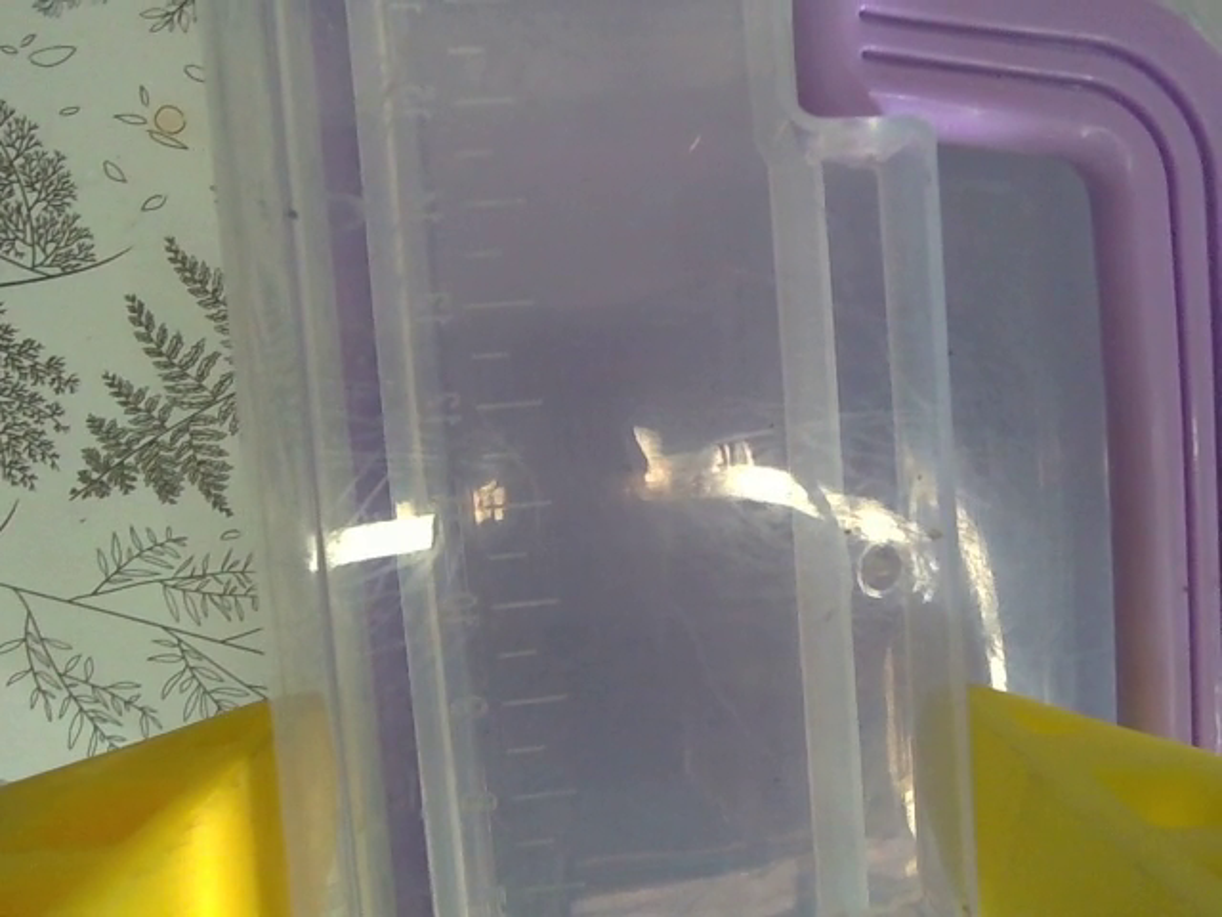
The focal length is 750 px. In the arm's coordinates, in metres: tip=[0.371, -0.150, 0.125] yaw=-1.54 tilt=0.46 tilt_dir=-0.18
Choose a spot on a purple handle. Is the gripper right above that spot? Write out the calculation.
Purple handle: pixel (1100, 86)
Spot straight below the gripper: (590, 590)
Error right in the picture ≈ 0.141 m
Error up in the picture ≈ 0.133 m
Picture right, in the arm's axes = (cos(yaw), sin(yaw)) = (cos(-1.54), sin(-1.54)) = (0.031, -1.000)
Picture up, in the arm's axes = (-sin(yaw), cos(yaw)) = (1.000, 0.031)
Move = error right × picture right + error up × picture up = 0.141 × (0.031, -1.000) + 0.133 × (1.000, 0.031) = (0.137, -0.137) m
Target = tip + move = (0.371, -0.150) + (0.137, -0.137) = (0.508, -0.287) m
Length of the move = √(0.137² + (-0.137)²) = 0.194 m
Lined up (within 0.02 m)? 0.194 ≥ 0.02, so no
